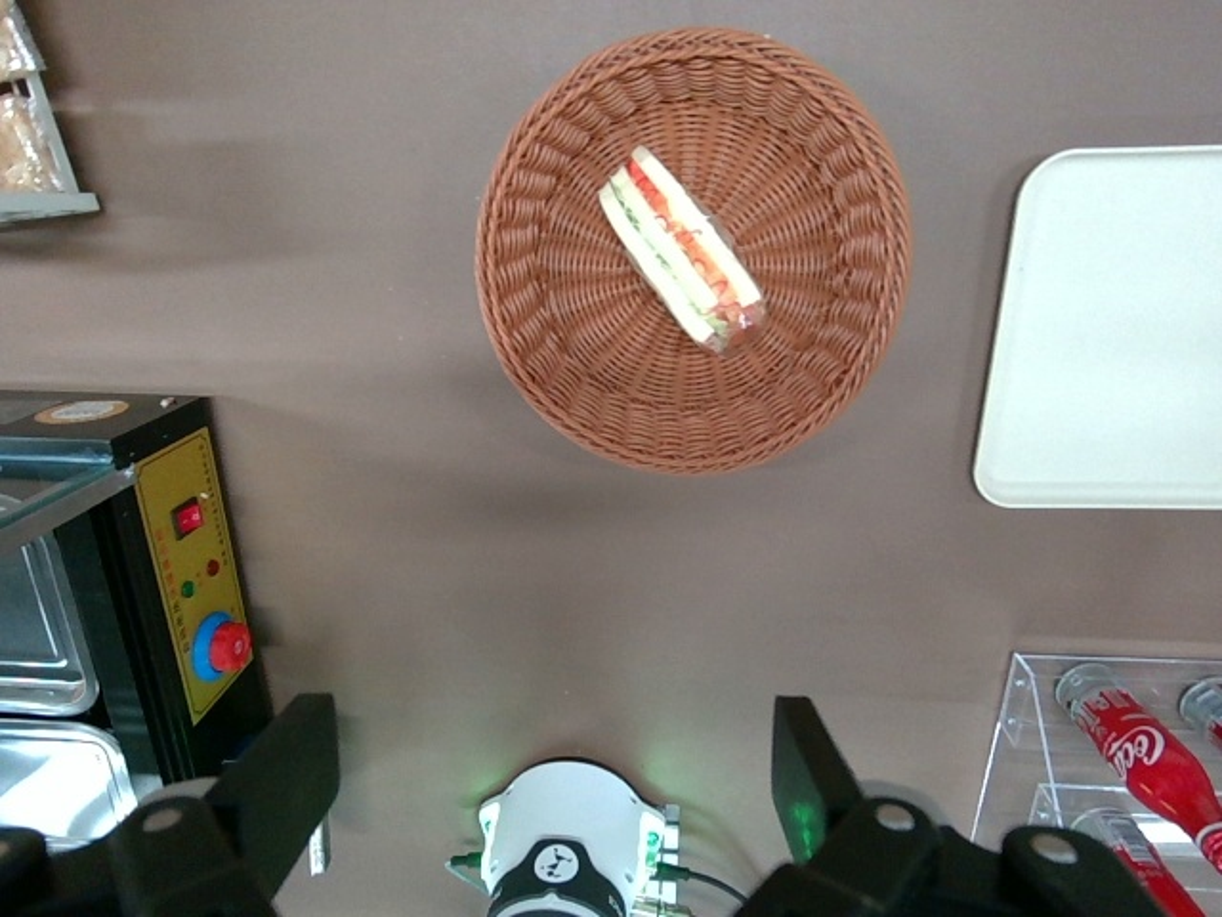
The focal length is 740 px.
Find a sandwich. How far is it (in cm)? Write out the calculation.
Position in the image: (682, 251)
Edges: (642, 276), (712, 223)
Span in the image = sqrt((712 - 642)**2 + (276 - 223)**2) = 88 px
Physical span ~ 5.4 cm
Depth = focal length * physical span / span in the image = 740 * 5.4 / 88 = 45.4 cm
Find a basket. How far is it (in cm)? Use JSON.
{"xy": [575, 344], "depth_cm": 57.0}
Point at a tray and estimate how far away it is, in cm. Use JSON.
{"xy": [1108, 325], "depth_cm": 54.6}
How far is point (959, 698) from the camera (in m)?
0.673
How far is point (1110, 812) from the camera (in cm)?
69.3
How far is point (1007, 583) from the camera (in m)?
0.628
